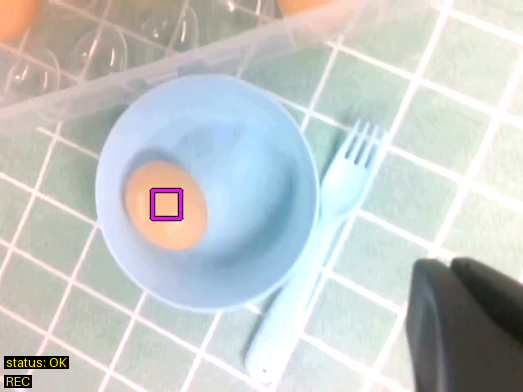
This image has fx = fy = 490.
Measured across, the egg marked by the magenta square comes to 42 millimeters.
